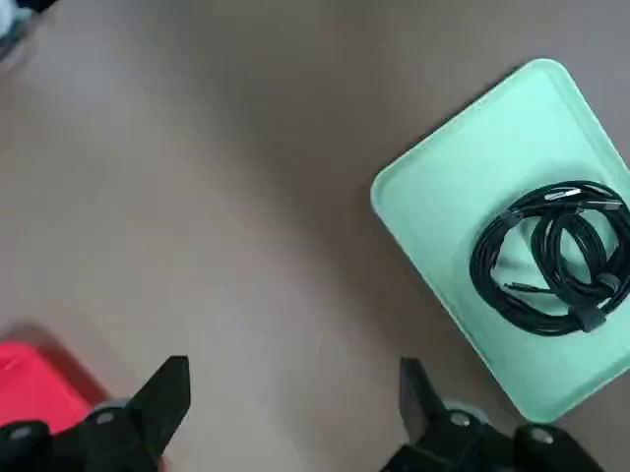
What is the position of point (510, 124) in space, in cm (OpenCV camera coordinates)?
(22.0, -13.3, 43.2)

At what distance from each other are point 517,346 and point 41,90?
0.619 m

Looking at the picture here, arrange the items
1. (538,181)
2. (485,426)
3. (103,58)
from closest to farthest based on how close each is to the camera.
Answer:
1. (485,426)
2. (103,58)
3. (538,181)

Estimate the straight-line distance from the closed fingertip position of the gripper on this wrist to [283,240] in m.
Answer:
0.289

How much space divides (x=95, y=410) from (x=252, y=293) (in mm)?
345

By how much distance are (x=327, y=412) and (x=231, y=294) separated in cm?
18.5

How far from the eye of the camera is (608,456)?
1.575ft

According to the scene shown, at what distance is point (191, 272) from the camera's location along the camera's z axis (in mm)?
440

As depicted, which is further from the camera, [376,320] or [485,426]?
[376,320]

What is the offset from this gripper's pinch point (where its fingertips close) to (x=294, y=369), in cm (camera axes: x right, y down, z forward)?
(-1.8, 10.2, 30.0)

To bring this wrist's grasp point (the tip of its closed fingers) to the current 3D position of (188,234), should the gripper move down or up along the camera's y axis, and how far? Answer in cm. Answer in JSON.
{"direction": "up", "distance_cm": 5.9}

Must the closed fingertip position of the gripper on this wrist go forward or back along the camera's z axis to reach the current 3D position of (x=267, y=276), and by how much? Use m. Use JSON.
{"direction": "forward", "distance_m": 0.287}

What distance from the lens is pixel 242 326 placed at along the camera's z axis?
44.9cm

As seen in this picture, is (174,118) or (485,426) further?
(174,118)

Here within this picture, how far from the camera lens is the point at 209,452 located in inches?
18.29

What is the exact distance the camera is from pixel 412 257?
0.445 m

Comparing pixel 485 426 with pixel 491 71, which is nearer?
pixel 485 426

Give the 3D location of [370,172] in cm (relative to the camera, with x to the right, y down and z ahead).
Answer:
(6.1, -7.8, 43.3)

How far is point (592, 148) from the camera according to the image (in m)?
0.437

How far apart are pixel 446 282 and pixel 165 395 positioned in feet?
1.264

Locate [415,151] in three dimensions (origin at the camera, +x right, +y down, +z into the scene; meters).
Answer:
(0.112, -0.101, 0.430)

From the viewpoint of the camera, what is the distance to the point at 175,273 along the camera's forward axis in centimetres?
43.9

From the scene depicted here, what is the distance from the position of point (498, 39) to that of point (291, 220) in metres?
0.307

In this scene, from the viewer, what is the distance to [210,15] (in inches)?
16.11

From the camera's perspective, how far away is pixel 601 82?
43.0cm

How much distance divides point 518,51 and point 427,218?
0.211 m

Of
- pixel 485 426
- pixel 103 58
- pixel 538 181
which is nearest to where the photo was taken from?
pixel 485 426
